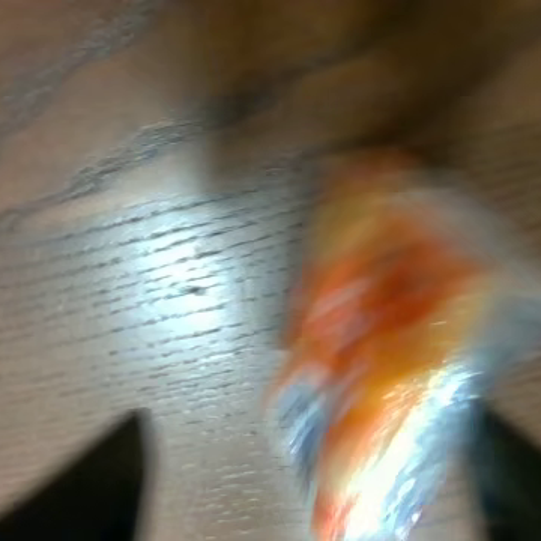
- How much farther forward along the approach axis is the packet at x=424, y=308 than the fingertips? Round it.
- ~1 cm
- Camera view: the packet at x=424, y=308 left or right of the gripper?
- right
